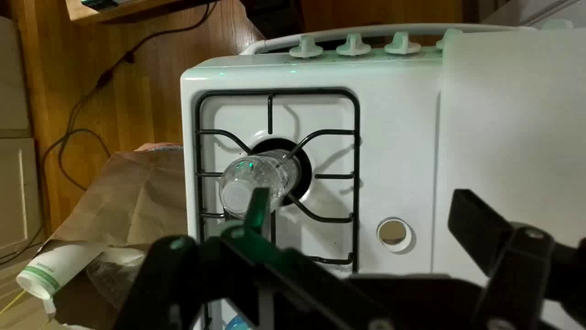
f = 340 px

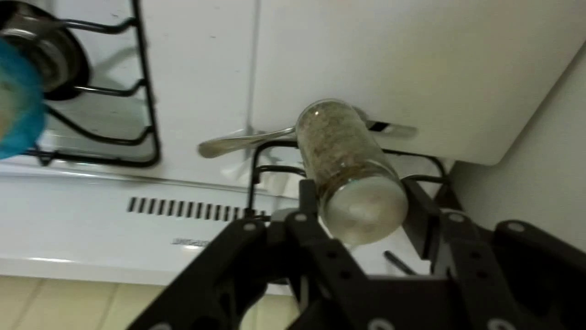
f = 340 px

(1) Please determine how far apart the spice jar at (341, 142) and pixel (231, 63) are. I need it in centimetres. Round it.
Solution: 19 centimeters.
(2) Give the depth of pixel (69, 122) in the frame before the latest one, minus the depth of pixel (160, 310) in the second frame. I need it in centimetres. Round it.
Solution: 146 centimeters.
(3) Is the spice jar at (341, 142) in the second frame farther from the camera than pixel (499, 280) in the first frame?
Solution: Yes.
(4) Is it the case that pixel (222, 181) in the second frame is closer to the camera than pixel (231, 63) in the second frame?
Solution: No.
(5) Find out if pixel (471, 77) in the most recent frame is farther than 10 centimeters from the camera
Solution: Yes.
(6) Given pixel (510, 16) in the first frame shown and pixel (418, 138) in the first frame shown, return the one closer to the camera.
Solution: Pixel (418, 138) in the first frame shown.
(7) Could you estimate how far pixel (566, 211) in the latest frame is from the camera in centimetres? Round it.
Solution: 30 centimeters.
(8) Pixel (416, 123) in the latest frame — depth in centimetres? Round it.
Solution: 36 centimeters.
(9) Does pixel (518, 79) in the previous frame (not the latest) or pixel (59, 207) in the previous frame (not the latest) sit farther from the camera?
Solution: Pixel (59, 207) in the previous frame (not the latest).
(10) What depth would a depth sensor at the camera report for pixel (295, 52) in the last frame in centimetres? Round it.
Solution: 31 centimeters.
